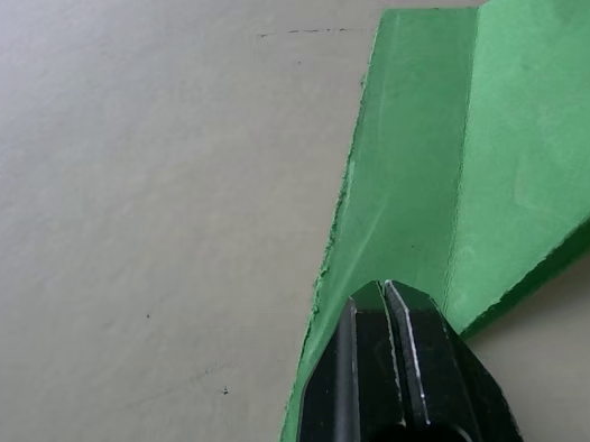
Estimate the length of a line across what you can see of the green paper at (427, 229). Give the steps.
Physical size ≈ 5.8 cm
Edge pixels: (336, 207), (566, 263)
Size in the image = sqrt((566 - 336)^2 + (263 - 207)^2) = 237 px
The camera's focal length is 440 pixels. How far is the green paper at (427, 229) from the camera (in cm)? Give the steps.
Depth = focal length * physical size / size in the image = 440 * 5.8 / 237 = 10.8 cm
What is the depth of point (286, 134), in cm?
13.4
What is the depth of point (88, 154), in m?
0.13
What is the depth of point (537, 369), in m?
0.09
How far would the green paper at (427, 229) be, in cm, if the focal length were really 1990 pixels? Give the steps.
Depth = focal length * physical size / size in the image = 1990 * 5.8 / 237 = 48.7 cm
